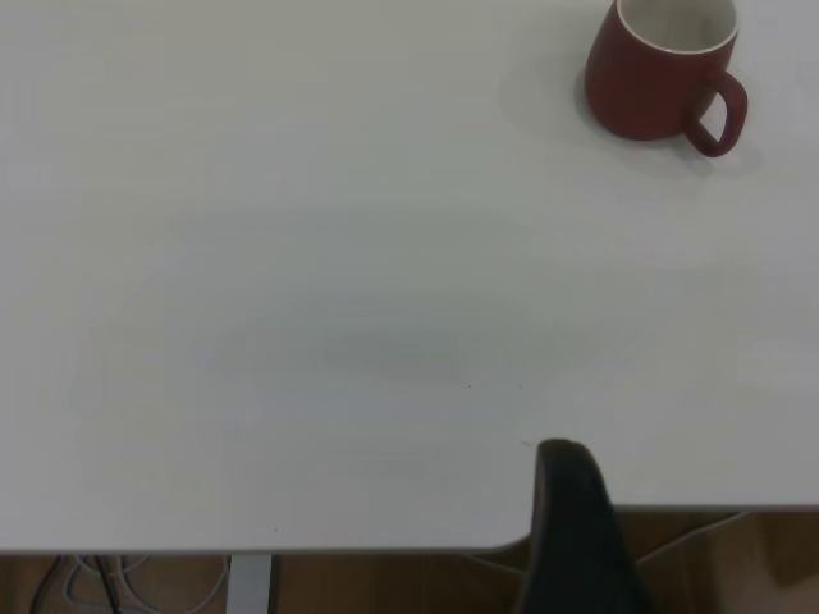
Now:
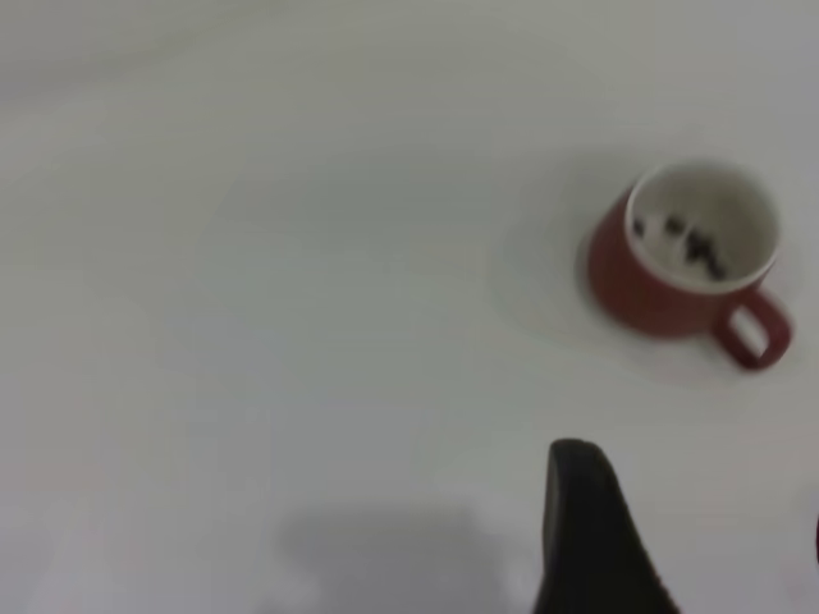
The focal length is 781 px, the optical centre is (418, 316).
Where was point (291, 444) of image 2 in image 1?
[329, 203]
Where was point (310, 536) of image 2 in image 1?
[343, 270]
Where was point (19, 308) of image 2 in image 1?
[102, 91]
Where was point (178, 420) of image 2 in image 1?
[234, 179]
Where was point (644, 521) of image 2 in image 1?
[630, 273]
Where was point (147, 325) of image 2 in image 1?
[211, 109]
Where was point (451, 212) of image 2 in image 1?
[472, 43]
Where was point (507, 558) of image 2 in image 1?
[512, 295]
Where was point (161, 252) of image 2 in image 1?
[225, 58]
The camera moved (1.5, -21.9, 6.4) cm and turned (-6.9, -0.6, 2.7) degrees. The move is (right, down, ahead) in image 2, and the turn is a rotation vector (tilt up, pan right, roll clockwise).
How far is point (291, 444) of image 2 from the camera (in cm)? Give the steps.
In image 1: (329, 203)
Lens distortion: small
Without the rotation = (329, 203) rotated by (6.9, 0.6, -2.7) degrees = (328, 109)
Shift in y = 109 - 444 = -335 px
Pixels from centre = 109 - 316 = -207 px
Depth = (focal length * move down - pixels from centre * move ahead) / shift = (781 * (-21.9) - (-207) * 6.4) / (-335) = (-17103.9 - (-1324.8)) / (-335) = -15779.1 / (-335) = 47.1 cm
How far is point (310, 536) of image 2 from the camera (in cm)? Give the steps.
In image 1: (343, 270)
Lens distortion: small
Without the rotation = (343, 270) rotated by (6.9, 0.6, -2.7) degrees = (346, 178)
Shift in y = 178 - 536 = -358 px
Pixels from centre = 178 - 316 = -138 px
Depth = (focal length * move down - pixels from centre * move ahead) / shift = (781 * (-21.9) - (-138) * 6.4) / (-358) = (-17103.9 - (-883.2)) / (-358) = -16220.7 / (-358) = 45.3 cm
